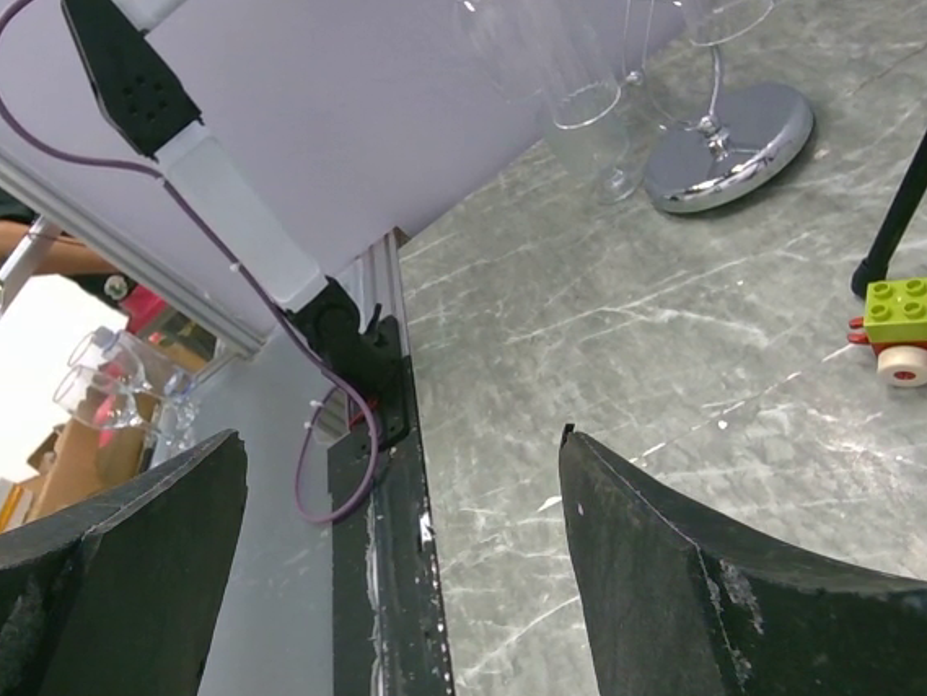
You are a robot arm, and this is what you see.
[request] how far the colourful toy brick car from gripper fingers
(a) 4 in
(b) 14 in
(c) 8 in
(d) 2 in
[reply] b
